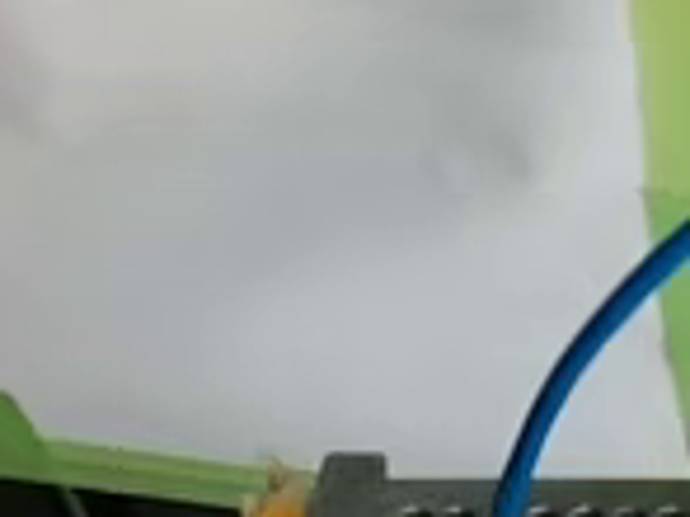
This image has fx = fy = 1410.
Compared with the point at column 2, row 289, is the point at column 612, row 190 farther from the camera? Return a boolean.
False
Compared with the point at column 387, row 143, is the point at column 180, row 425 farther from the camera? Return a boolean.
True
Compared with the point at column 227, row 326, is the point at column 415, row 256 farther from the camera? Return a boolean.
False
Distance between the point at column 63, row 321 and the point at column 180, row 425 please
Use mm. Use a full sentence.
The distance of the point at column 63, row 321 from the point at column 180, row 425 is about 48 mm.
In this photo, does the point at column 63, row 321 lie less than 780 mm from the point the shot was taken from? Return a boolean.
True
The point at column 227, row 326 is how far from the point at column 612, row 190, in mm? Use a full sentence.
Taking depth into account, the point at column 612, row 190 and the point at column 227, row 326 are 144 mm apart.
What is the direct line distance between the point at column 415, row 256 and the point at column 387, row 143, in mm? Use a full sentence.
In the real scene, the point at column 415, row 256 and the point at column 387, row 143 are separated by 34 mm, point to point.
